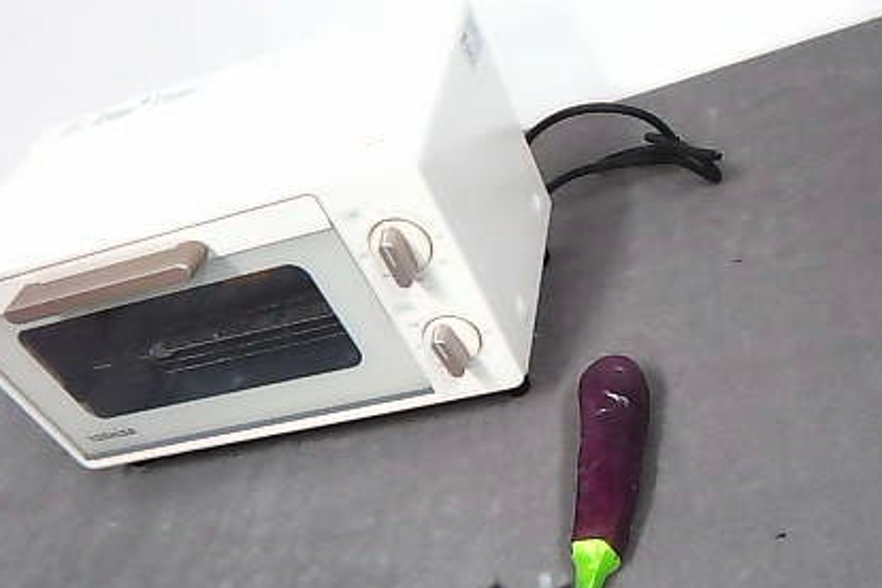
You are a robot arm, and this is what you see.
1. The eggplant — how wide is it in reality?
34 millimeters
